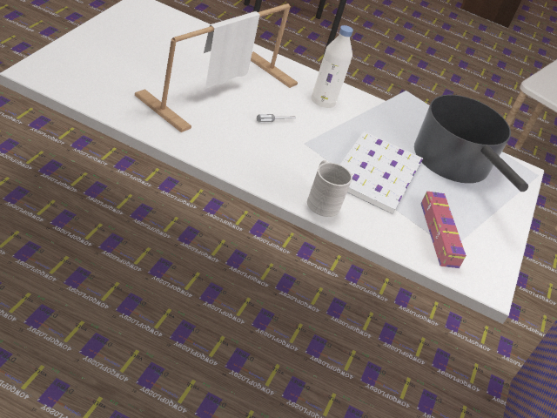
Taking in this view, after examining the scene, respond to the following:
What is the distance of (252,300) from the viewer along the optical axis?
2312 mm

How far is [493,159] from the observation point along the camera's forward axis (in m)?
1.634

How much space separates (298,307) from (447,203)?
2.799ft

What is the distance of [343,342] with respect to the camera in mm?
2272

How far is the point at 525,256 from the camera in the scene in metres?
2.794

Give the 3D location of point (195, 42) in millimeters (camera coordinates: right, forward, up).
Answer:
(-217, 1940, 435)

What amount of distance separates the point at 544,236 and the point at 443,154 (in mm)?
1393

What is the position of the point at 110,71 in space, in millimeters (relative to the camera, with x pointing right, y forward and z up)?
(-396, 1748, 323)

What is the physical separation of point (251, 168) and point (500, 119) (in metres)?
0.635

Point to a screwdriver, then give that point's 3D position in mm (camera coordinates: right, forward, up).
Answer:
[271, 117], at (-15, 1735, 213)

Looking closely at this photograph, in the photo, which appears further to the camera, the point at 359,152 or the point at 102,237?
the point at 102,237

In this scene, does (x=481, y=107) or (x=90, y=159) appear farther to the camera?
(x=90, y=159)

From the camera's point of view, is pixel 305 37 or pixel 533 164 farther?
pixel 305 37

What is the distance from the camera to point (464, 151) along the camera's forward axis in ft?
5.533

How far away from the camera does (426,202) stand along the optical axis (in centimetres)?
161.9

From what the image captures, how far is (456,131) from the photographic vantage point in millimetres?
1879

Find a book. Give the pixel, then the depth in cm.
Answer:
(379, 171), 167.4 cm

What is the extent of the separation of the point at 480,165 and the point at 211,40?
0.680 metres

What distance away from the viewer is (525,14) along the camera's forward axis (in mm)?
4561
